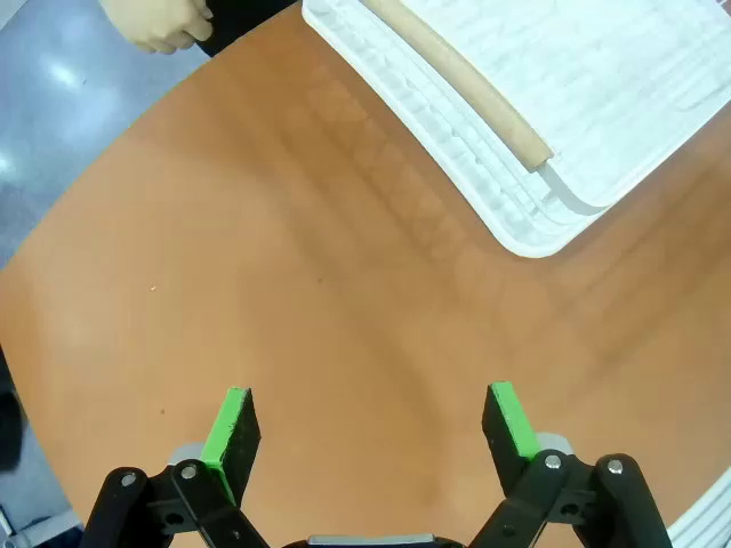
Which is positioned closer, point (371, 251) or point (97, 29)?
point (371, 251)

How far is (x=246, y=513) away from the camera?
29.3cm

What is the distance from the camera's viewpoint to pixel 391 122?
0.311 m

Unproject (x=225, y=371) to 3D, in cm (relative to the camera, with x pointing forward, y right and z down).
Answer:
(30.7, -10.8, 7.1)

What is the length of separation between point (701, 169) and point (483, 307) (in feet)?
0.804

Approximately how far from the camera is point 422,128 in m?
0.295

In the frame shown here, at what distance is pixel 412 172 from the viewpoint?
304 millimetres

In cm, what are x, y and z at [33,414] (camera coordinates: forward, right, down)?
(33.2, -36.1, 14.7)

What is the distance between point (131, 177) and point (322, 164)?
187mm

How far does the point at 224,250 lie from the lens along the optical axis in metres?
0.318

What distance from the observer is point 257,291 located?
0.310 m

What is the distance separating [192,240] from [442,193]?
204 mm

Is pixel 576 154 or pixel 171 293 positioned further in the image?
pixel 171 293

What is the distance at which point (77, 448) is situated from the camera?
0.320 m

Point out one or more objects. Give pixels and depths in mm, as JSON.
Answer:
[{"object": "tabletop", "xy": [284, 284], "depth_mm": 308}]

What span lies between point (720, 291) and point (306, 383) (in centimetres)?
35.3

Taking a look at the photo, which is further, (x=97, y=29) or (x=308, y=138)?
(x=97, y=29)

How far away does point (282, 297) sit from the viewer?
1.008ft
